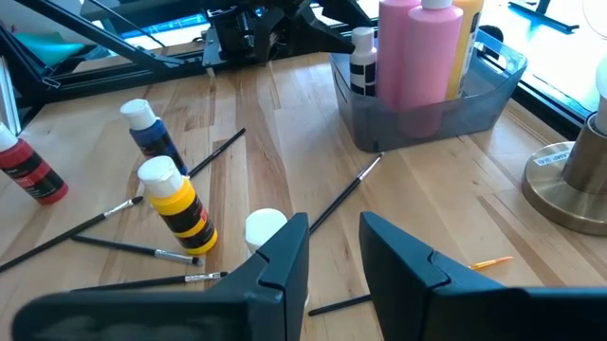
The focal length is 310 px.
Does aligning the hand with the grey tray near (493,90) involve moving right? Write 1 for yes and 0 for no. 1
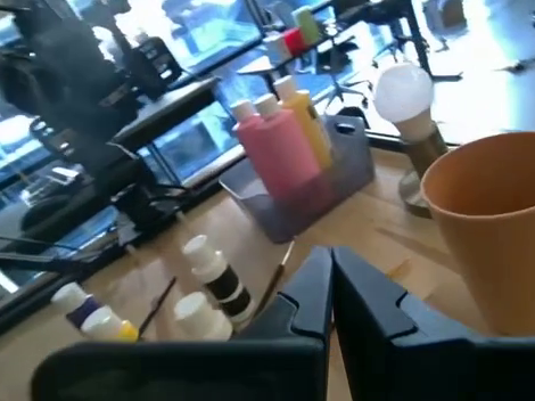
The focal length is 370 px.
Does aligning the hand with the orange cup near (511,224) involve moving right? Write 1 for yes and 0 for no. 1
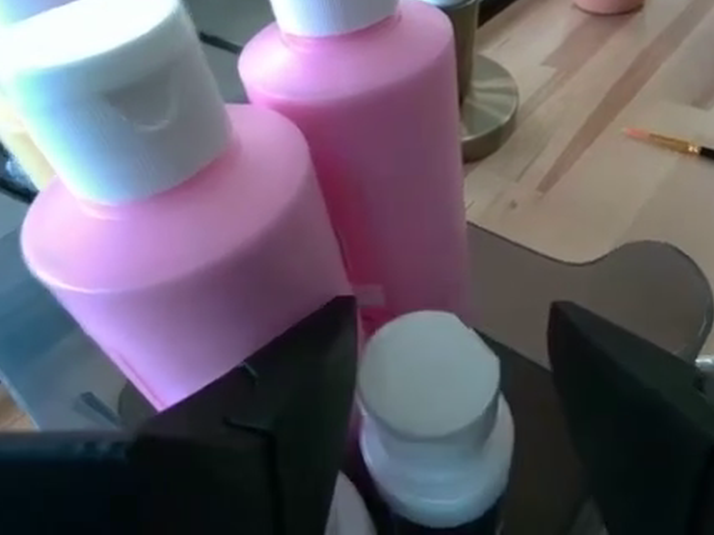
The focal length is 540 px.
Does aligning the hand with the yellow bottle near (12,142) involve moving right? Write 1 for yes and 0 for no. 0
